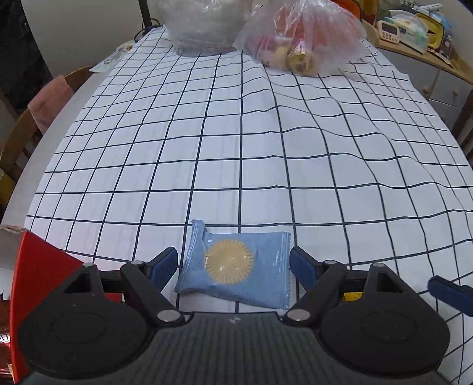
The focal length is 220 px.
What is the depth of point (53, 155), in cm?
28.3
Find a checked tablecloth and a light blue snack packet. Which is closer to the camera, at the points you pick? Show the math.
Checked tablecloth: at (236, 147), depth: about 23.9 cm
Light blue snack packet: at (236, 268), depth: about 15.5 cm
Depths: 15.5 < 23.9
Closer: light blue snack packet
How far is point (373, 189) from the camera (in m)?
0.193
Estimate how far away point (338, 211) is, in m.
0.187
